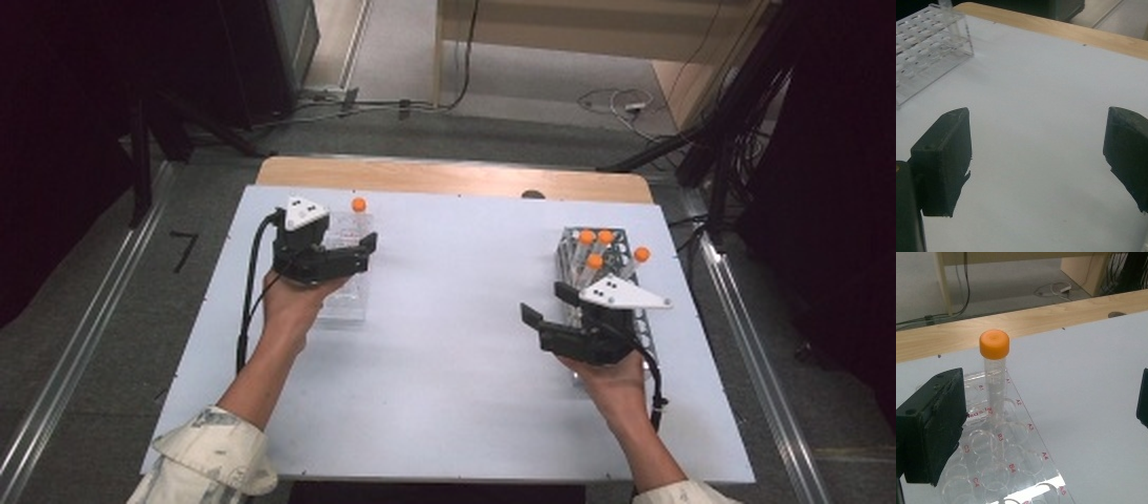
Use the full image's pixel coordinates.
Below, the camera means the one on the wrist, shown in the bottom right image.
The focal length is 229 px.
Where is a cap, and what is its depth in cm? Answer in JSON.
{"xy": [994, 343], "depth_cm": 15.3}
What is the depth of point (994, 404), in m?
0.18
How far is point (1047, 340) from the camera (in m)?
0.35
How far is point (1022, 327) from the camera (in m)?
0.41
